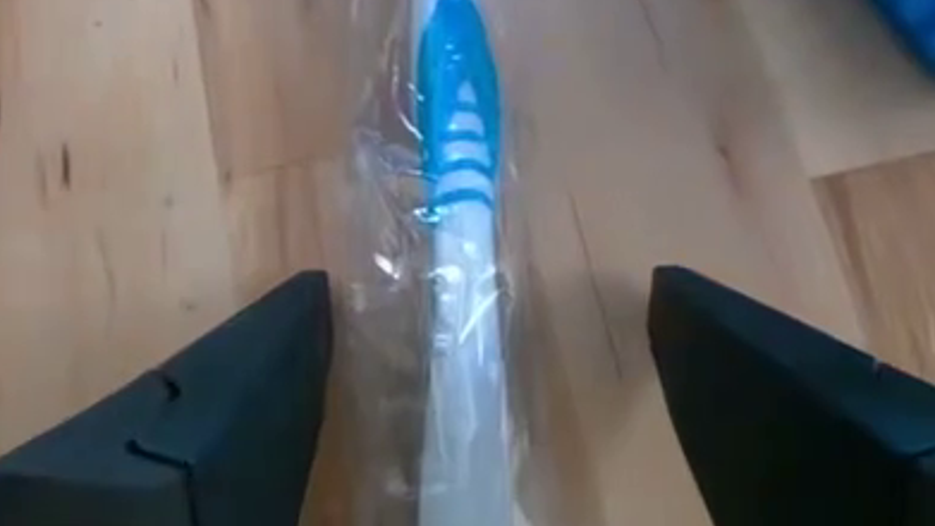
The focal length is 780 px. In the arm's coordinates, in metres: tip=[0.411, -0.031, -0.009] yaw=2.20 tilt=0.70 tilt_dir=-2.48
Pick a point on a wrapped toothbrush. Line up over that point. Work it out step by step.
Wrapped toothbrush: pixel (450, 211)
Spot straight below the gripper: (503, 294)
Error right in the image ≈ -0.007 m
Error up in the image ≈ 0.009 m
Image right, in the arm's axes = (cos(yaw), sin(yaw)) = (cos(2.20), sin(2.20)) = (-0.589, 0.808)
Image up, in the arm's axes = (-sin(yaw), cos(yaw)) = (-0.808, -0.589)
Move = error right × image right + error up × image up = -0.007 × (-0.589, 0.808) + 0.009 × (-0.808, -0.589) = (-0.003, -0.011) m
New position = tip + move = (0.411, -0.031) + (-0.003, -0.011) = (0.408, -0.042) m
Distance to move = √((-0.003)² + (-0.011)²) = 0.011 m
Lined up before the move (within 0.02 m)? 0.011 < 0.02, so yes
